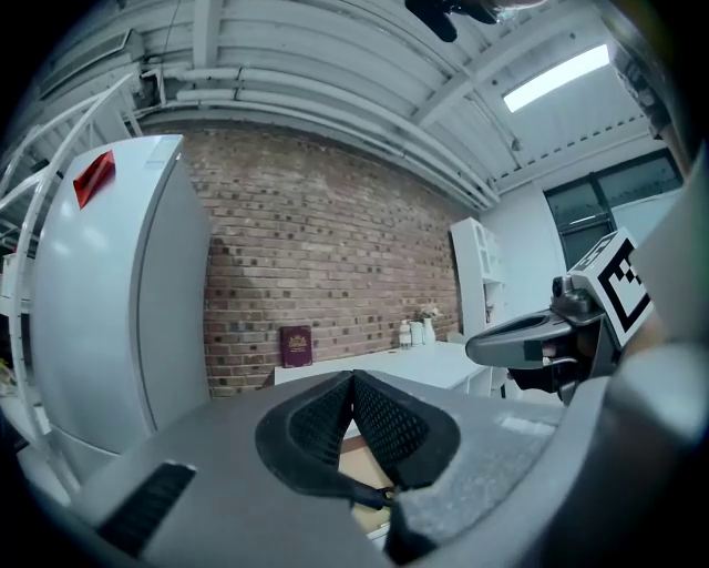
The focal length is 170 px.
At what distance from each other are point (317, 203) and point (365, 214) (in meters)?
0.388

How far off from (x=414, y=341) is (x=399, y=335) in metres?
0.127

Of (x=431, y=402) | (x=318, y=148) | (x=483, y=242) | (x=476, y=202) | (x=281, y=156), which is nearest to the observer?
(x=431, y=402)

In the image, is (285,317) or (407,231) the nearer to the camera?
(285,317)

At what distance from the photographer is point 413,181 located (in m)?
1.710

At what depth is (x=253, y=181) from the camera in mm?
892

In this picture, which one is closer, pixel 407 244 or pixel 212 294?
pixel 212 294

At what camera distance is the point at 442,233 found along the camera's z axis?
1.787 meters

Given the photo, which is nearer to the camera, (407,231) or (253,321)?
(253,321)

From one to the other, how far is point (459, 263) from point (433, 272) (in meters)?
0.418

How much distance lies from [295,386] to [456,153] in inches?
113.75

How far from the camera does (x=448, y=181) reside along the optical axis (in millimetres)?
1838

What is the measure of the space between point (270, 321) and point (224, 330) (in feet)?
0.839

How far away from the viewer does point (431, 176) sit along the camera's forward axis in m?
1.832

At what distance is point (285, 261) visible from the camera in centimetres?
94.1

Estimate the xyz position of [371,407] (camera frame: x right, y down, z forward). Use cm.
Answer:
(0.9, 6.5, 7.7)

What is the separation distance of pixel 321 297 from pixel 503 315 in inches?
90.64

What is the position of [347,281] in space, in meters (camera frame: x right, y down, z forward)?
(-0.052, -0.026, 1.113)

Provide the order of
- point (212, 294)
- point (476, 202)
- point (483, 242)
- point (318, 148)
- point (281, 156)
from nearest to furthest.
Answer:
point (212, 294), point (281, 156), point (318, 148), point (483, 242), point (476, 202)

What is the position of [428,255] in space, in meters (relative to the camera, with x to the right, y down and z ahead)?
(0.727, -0.293, 1.579)

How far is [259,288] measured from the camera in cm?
85.2

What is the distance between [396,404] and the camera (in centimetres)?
6.2

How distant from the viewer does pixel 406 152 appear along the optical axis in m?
1.455
